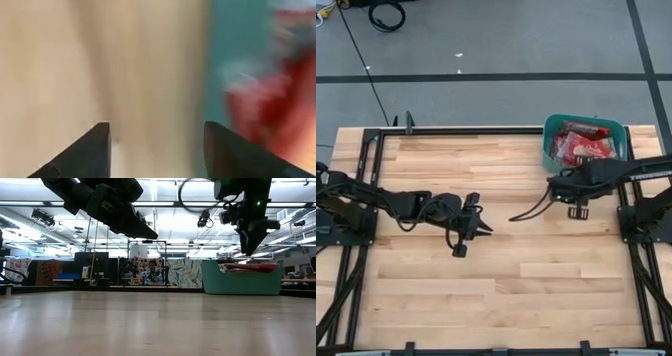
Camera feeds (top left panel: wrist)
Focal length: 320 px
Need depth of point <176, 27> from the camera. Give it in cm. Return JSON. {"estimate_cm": 24.4}
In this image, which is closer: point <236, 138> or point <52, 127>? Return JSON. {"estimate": "point <236, 138>"}
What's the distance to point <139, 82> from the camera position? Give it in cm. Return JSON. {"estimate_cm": 24.1}
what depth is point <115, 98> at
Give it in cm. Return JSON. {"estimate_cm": 23.5}
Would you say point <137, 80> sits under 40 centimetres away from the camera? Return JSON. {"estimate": true}
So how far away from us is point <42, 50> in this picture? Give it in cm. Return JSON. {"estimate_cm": 19.8}
